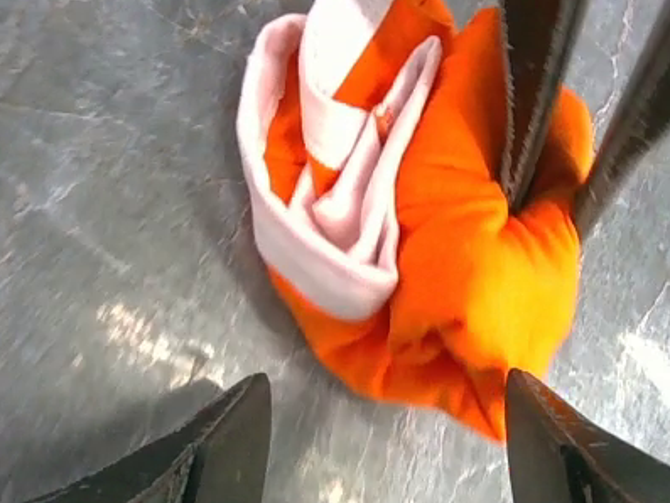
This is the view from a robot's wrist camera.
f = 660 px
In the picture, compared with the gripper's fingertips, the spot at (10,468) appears lower.
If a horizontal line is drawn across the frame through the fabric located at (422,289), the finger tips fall below it.
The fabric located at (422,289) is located 1 inch from the end effector's fingertips.
